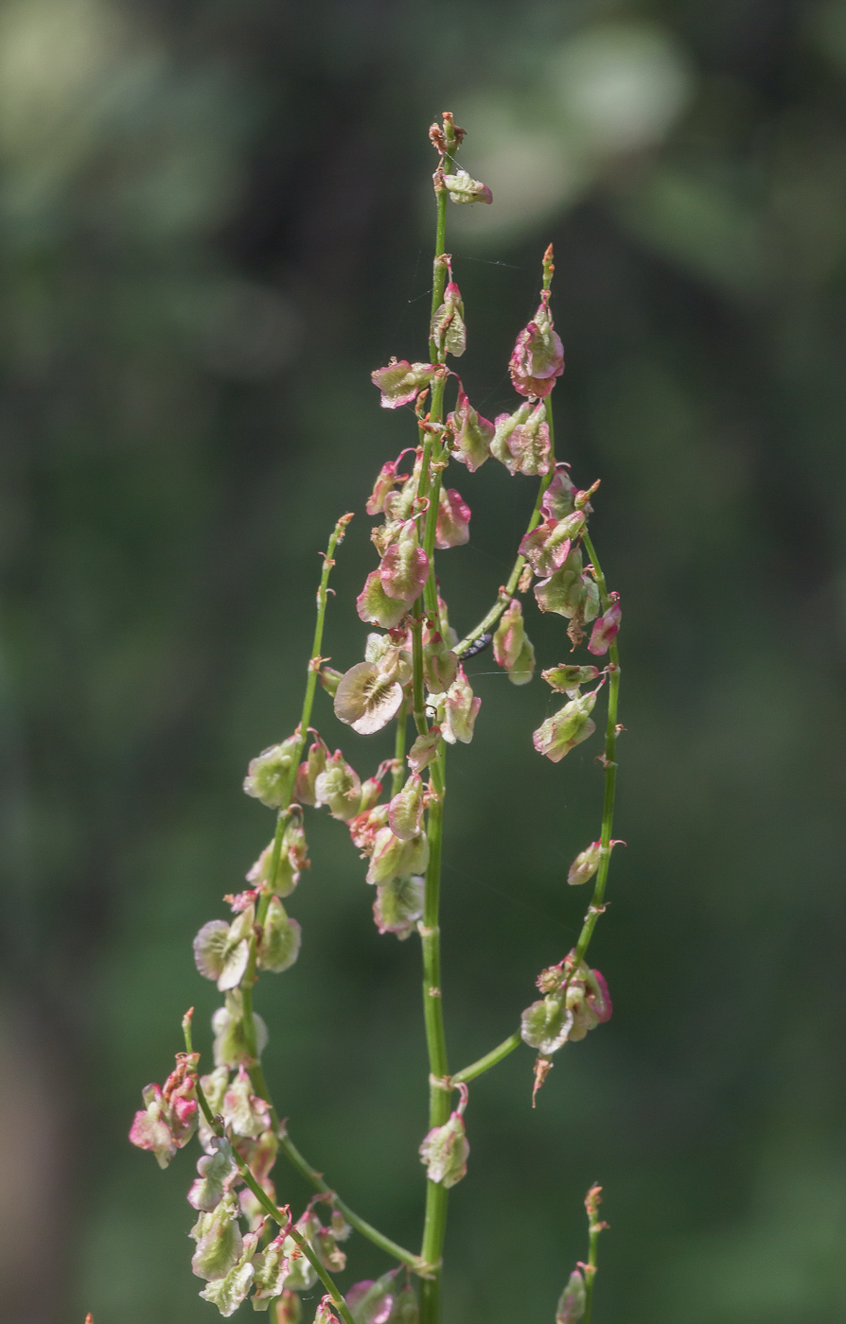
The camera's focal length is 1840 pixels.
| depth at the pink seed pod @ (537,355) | 12.4 cm |
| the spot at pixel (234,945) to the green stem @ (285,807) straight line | 1.0 cm |
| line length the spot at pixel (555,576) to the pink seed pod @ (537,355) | 1.5 cm |
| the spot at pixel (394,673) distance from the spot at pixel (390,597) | 0.6 cm |
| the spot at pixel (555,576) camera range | 12.2 cm |
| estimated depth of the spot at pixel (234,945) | 12.9 cm |
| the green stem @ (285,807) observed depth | 13.2 cm |
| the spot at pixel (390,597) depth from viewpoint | 12.1 cm |
